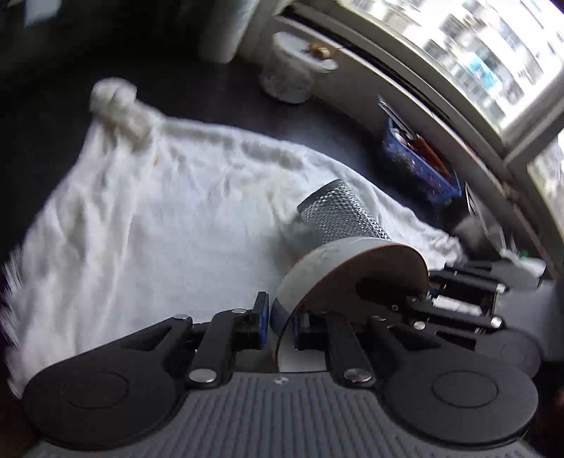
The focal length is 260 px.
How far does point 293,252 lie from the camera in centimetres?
21.7

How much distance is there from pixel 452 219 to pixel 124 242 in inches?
17.27

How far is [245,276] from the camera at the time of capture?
7.44 inches

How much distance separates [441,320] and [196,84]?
357mm

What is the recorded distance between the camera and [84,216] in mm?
144

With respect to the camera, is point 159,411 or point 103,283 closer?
point 159,411

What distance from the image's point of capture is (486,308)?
5.10 inches

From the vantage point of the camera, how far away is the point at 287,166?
0.268 meters

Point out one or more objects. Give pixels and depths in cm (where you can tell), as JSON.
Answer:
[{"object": "mesh cloth", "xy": [338, 211]}, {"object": "white cloth", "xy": [141, 218], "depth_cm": 17.3}, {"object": "bowl", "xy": [310, 271], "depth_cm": 12.4}]

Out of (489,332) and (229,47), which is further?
(229,47)

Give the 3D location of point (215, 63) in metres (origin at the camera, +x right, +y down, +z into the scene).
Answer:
(-0.098, -0.266, 0.338)

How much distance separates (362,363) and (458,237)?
0.394m

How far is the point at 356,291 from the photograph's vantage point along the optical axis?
0.543ft

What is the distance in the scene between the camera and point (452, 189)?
0.335 meters

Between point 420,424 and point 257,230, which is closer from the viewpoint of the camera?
point 420,424

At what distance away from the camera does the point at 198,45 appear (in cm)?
32.5

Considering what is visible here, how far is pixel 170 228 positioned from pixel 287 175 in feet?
0.431

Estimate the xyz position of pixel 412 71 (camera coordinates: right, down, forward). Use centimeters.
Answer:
(23.5, -28.9, 35.6)
